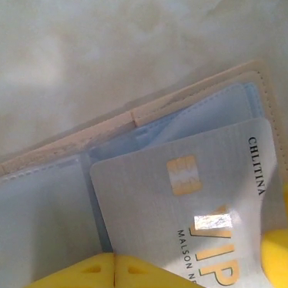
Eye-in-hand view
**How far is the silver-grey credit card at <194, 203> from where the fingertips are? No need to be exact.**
About 0.03 m

